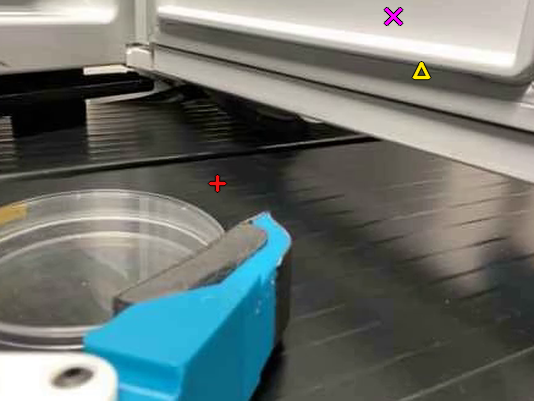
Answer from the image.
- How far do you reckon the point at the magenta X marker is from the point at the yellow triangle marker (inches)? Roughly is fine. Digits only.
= 1
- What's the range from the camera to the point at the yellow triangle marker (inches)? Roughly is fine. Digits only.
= 10
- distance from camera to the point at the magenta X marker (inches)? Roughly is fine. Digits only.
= 10
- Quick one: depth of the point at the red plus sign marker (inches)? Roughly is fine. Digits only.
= 12
